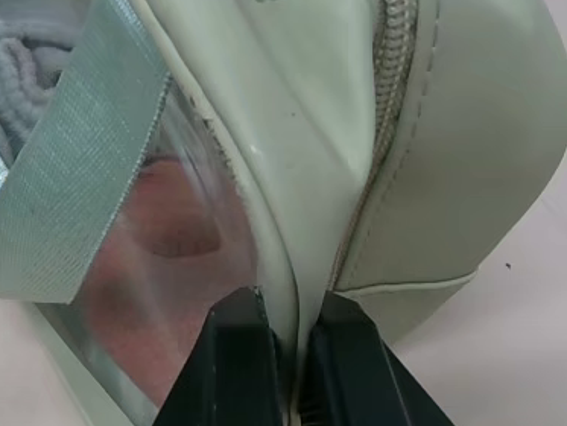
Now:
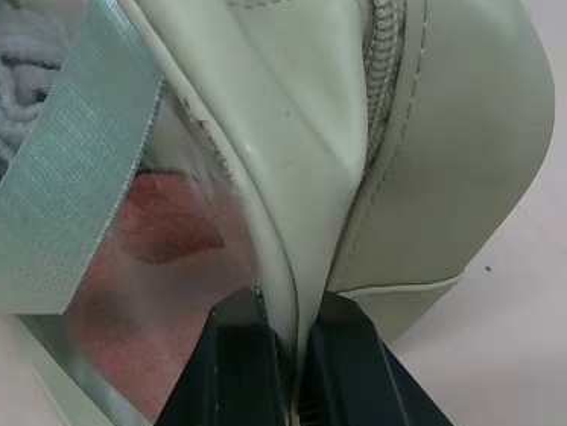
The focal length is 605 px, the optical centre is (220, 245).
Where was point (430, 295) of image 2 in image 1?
[442, 293]
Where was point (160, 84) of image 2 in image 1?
[166, 80]
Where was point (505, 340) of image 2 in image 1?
[519, 338]
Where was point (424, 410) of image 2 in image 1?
on the gripper
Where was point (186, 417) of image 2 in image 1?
on the gripper
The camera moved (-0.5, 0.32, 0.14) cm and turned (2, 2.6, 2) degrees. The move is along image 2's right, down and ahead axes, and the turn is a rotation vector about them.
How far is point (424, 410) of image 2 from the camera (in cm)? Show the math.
In image 1: it moves with the camera, so can't triangulate
Depth ≈ 6.8 cm
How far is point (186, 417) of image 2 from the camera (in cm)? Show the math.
In image 1: it moves with the camera, so can't triangulate
Depth ≈ 6.7 cm
